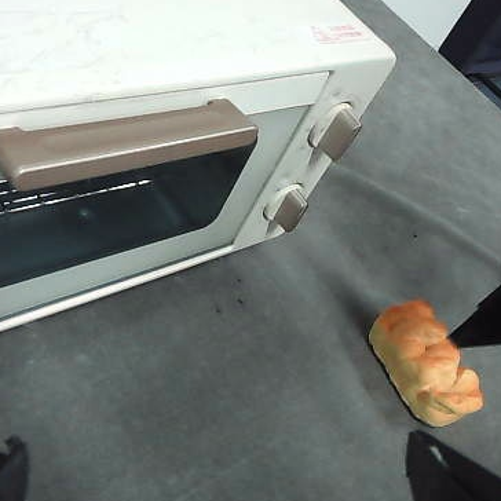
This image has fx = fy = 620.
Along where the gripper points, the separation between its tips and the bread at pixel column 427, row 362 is 33.6 cm.
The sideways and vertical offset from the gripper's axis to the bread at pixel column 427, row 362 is 16.1 cm right and 14.4 cm down.
